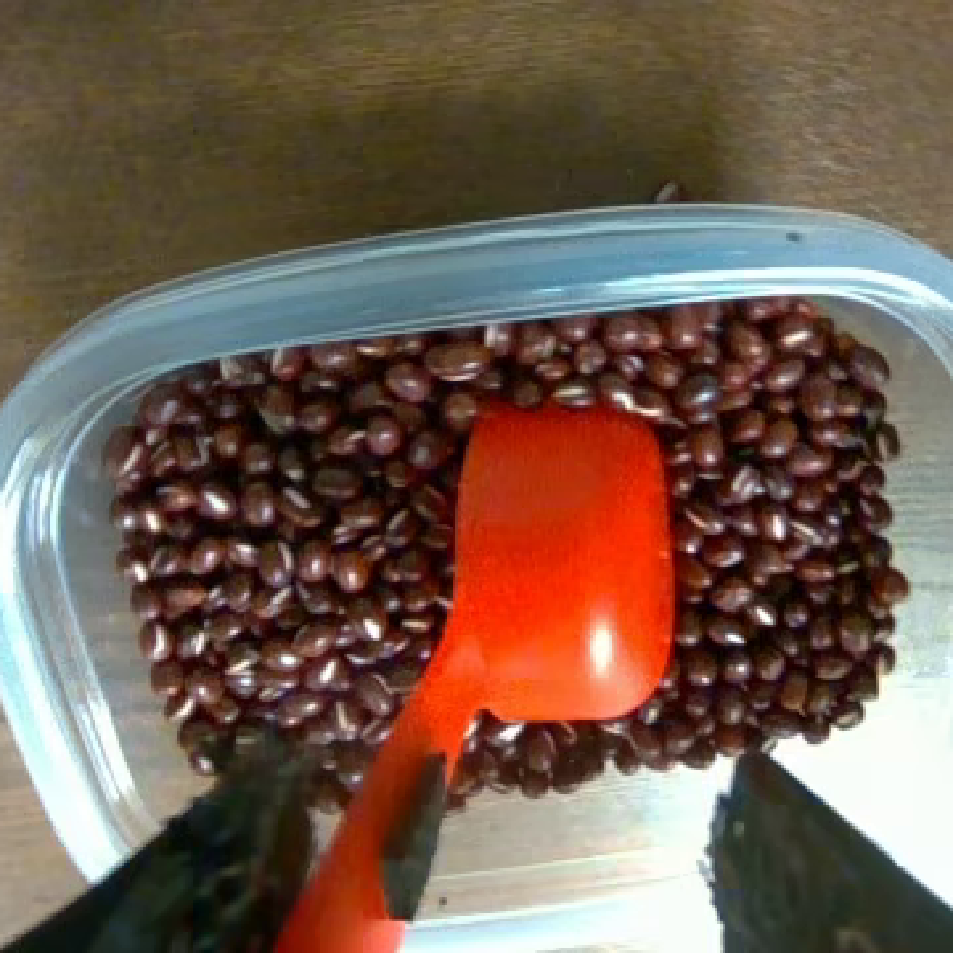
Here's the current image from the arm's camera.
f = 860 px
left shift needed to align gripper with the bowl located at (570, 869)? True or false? false
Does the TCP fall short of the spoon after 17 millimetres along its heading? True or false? true
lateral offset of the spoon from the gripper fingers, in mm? 5 millimetres right
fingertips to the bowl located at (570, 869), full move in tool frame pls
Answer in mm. 12 millimetres right, 129 millimetres down, 101 millimetres forward
